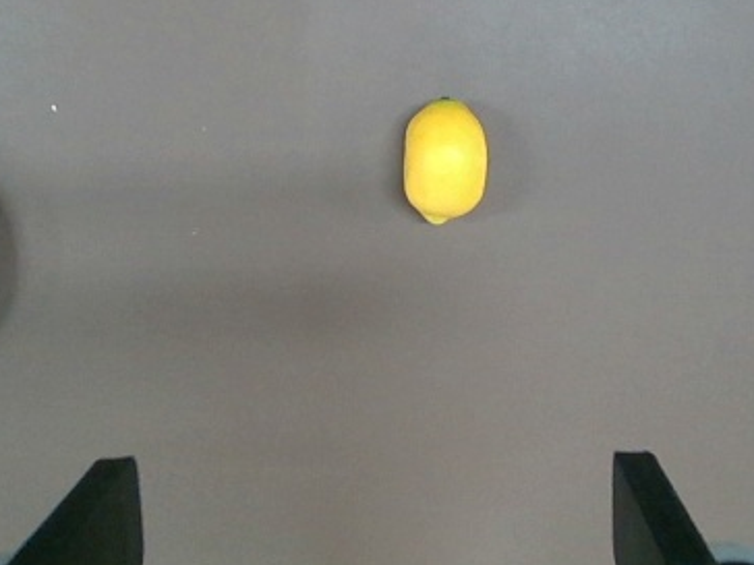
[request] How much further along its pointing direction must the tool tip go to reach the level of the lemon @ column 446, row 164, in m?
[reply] 0.399
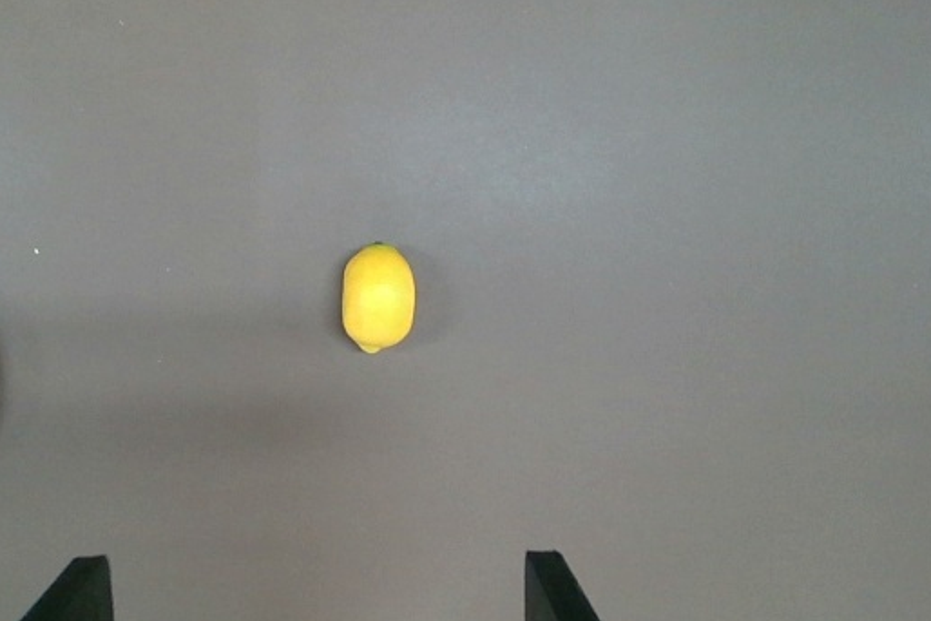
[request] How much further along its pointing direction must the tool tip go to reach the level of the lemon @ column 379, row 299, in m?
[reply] 0.399
